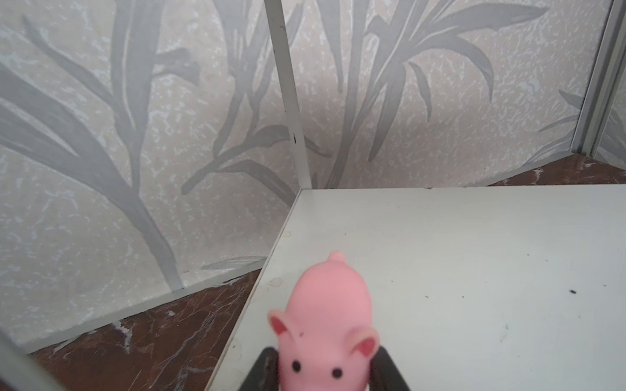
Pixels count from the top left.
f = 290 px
[request] Find the real distance, not the image one, between point column 323, row 181 and point column 620, row 155.
[reply] approximately 59.0 centimetres
[request] Point column 11, row 356 closer than 10 centimetres to the lens?
[reply] yes
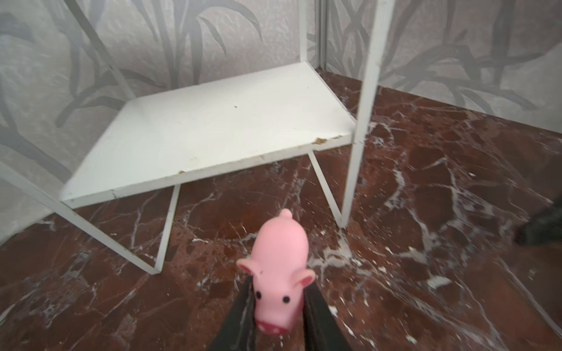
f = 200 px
[request] Find the real distance, not the image one, between point column 230, row 236 and point column 325, row 233.
[reply] approximately 15.0 centimetres
[request] Point column 167, row 217 closer than 20 centimetres to the lens?
[reply] no
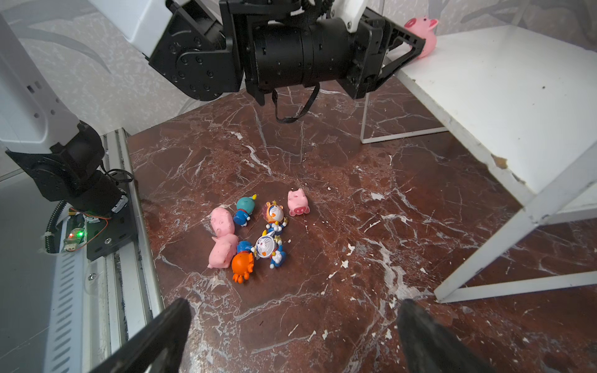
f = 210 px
[request] Find the real distance, not the image one, between point column 116, row 155 and point column 456, row 186.
[reply] approximately 72.2 centimetres
[request] Point column 288, row 175 closer than 17 centimetres to the lens?
[reply] no
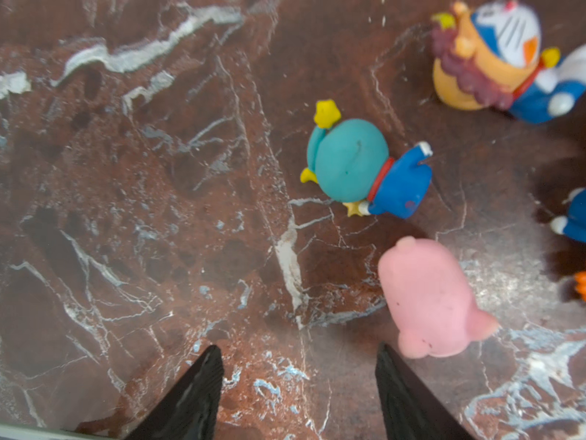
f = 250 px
[request] Find the real distance, not the image one, between point column 287, row 341 and point column 108, row 413.
[reply] approximately 15.5 centimetres
[request] Point column 53, row 158 closer than 6.4 centimetres to the lens?
[reply] no
